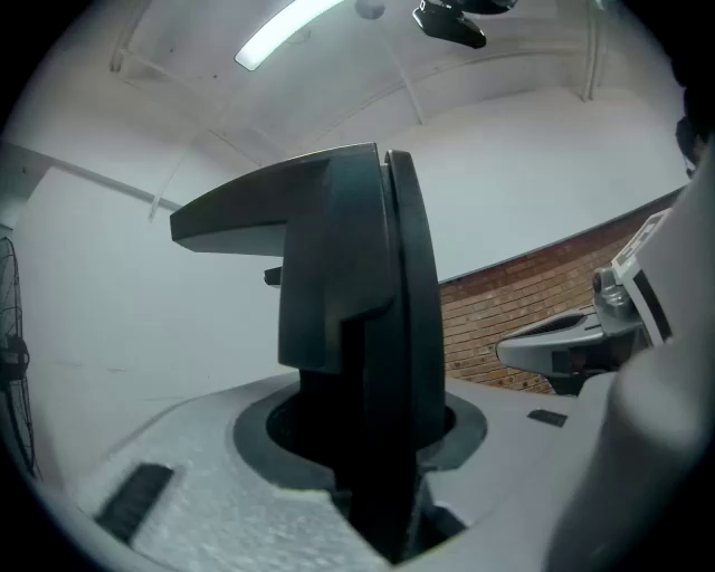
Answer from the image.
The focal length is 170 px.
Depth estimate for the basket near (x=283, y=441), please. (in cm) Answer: I can't find the basket in this picture.
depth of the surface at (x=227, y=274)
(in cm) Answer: approx. 111.8cm
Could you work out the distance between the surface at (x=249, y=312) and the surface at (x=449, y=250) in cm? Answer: approx. 156.7cm
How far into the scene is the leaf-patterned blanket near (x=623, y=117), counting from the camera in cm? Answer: I can't spot any leaf-patterned blanket.
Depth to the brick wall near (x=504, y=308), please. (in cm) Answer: approx. 90.5cm
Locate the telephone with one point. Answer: I'd need a view that shows the telephone, and this one doesn't.
